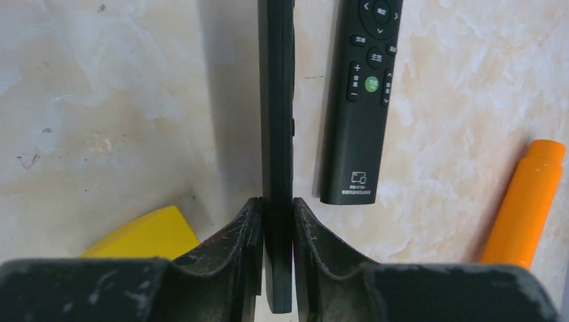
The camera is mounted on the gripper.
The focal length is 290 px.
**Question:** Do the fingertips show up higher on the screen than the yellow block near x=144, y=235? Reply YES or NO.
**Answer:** YES.

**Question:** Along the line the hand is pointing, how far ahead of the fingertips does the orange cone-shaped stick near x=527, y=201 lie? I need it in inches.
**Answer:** Around 2.1 inches forward.

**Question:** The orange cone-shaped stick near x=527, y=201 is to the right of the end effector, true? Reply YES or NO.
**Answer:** YES

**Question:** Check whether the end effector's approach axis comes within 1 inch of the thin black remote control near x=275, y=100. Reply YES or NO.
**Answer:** NO

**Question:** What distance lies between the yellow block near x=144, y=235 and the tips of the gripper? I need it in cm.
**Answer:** About 6.3 centimetres straight-line.

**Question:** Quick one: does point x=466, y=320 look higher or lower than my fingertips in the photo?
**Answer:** In the photo, point x=466, y=320 appears lower than the fingertips.

